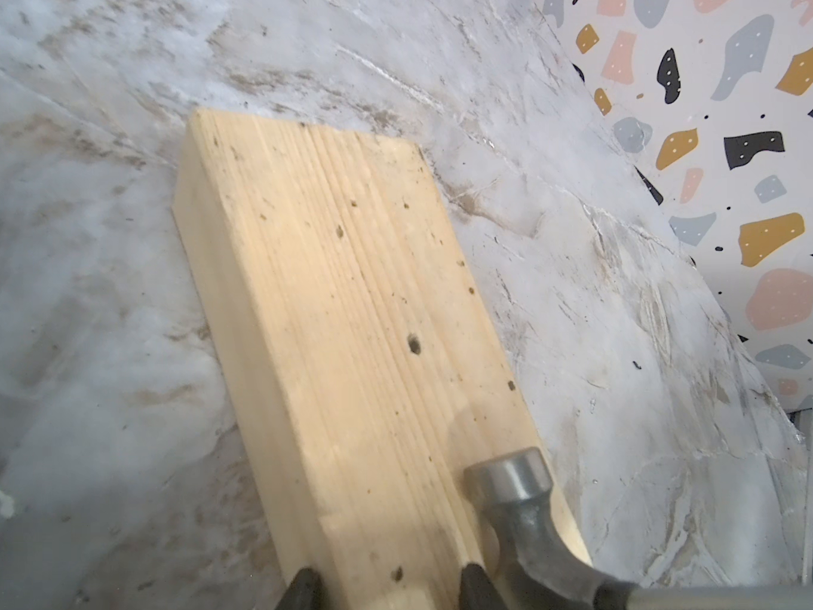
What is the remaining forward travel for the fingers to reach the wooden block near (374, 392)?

1.0 inches.

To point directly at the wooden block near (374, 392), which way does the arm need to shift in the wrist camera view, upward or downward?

Up.

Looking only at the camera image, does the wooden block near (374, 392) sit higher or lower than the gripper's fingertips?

Higher.

